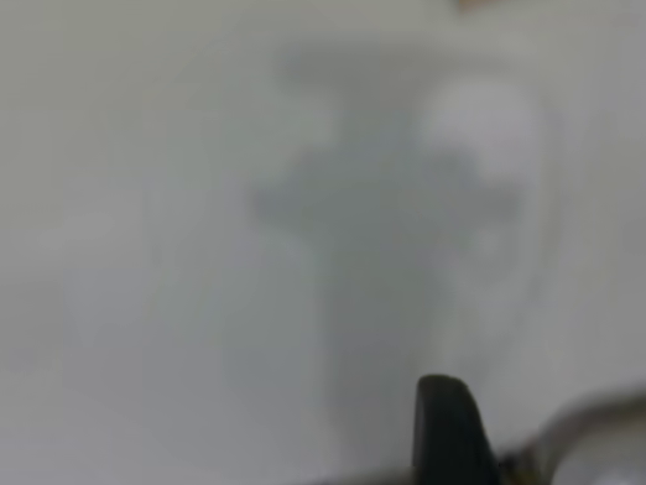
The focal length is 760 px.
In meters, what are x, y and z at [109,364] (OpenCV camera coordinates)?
(-0.149, 0.085, 0.526)

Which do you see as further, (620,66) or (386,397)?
(386,397)

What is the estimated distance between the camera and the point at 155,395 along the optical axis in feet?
1.73

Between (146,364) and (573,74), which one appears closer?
(573,74)

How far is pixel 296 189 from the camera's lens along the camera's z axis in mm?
485

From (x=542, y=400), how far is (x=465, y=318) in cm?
7.3

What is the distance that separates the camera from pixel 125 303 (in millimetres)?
515

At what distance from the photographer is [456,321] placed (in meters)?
0.49

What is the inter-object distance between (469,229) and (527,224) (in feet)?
0.12

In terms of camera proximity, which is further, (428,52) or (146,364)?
(146,364)

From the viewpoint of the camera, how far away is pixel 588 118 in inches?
17.93

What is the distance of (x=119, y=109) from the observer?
19.25 inches

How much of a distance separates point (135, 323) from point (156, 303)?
21 mm

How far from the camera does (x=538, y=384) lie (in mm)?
490

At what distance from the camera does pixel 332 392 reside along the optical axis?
510 mm

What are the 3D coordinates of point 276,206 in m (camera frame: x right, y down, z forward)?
(-0.030, -0.024, 0.489)

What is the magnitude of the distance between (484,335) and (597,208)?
0.10 metres

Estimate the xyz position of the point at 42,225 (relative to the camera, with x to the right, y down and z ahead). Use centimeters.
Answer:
(-18.9, -1.1, 51.1)

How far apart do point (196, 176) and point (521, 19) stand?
22.0 cm

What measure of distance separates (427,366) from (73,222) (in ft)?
0.83

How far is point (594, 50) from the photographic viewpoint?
44.8cm
